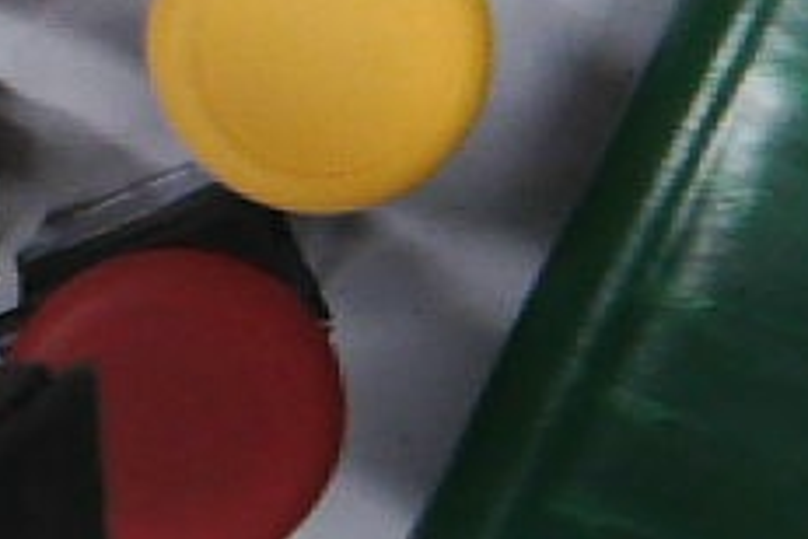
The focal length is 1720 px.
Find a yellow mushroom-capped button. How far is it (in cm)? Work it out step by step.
Pixel: (316, 12)
Edge pixels: (148, 45), (491, 45)
Apparent size = 491 - 148 = 343 px
Real size ≈ 3.8 cm
Depth = focal length × real size / apparent size = 1720 × 3.8 / 343 = 19.1 cm
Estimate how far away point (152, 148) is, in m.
0.26
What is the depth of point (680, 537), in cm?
21.6
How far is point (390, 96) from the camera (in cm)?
19.7
